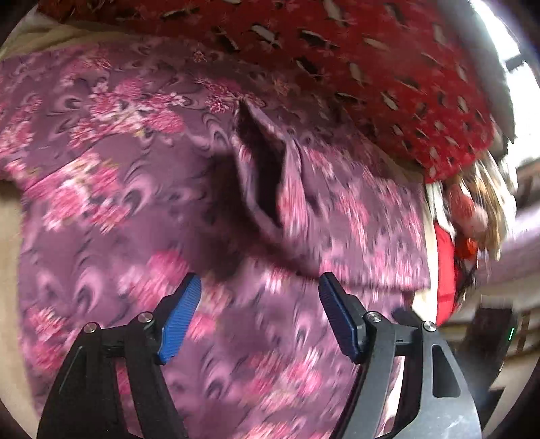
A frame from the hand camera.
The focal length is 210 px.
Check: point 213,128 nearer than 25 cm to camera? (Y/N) Y
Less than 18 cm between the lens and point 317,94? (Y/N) N
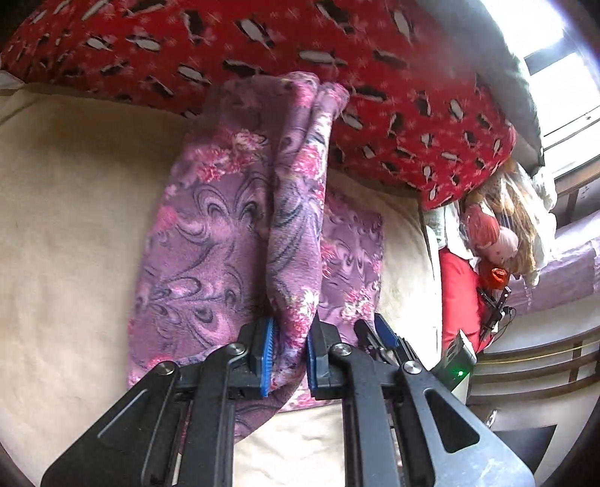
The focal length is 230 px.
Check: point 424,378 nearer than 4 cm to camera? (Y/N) N
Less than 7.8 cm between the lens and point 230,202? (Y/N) N
